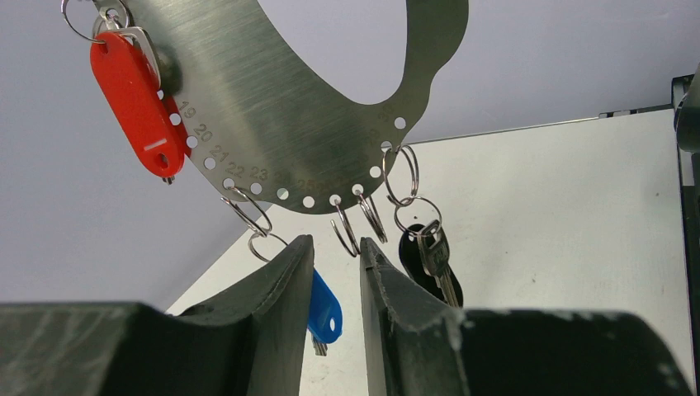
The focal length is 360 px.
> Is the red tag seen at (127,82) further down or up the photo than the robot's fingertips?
Up
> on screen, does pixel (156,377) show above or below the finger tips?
Below
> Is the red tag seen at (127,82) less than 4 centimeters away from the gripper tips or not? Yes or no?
No
